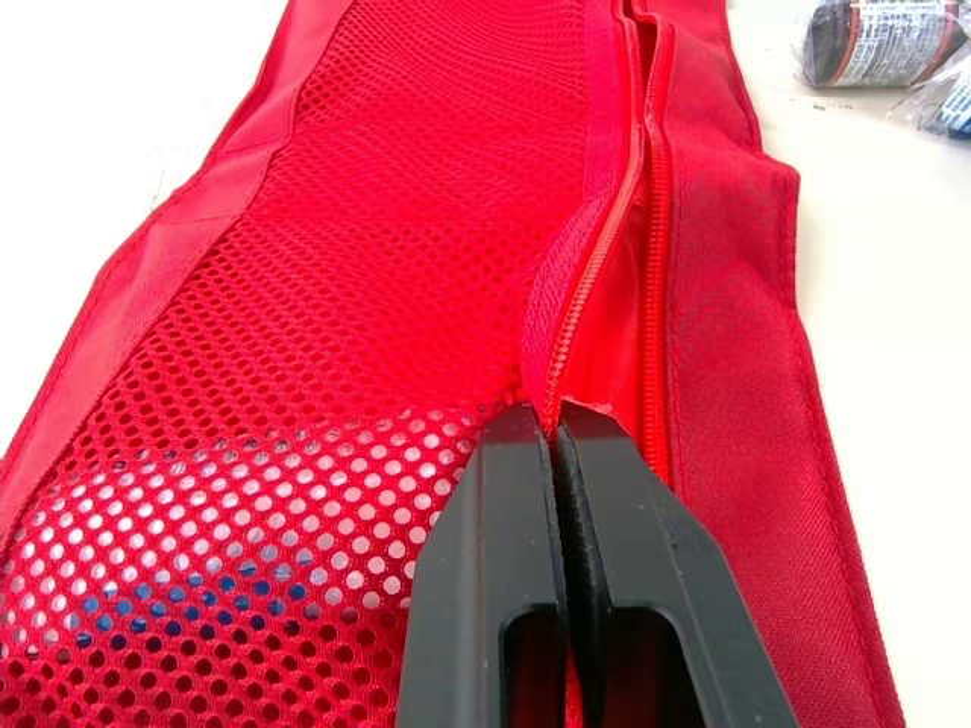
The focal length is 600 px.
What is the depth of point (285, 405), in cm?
11.5
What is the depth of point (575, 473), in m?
0.07
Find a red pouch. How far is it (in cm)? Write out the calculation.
Pixel: (381, 273)
Edges: (55, 363), (810, 363)
Size in the image = 810 - 55 = 755 px
Actual size ~ 18.5 cm
Depth = focal length * actual size / size in the image = 600 * 18.5 / 755 = 14.7 cm
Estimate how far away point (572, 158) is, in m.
0.15
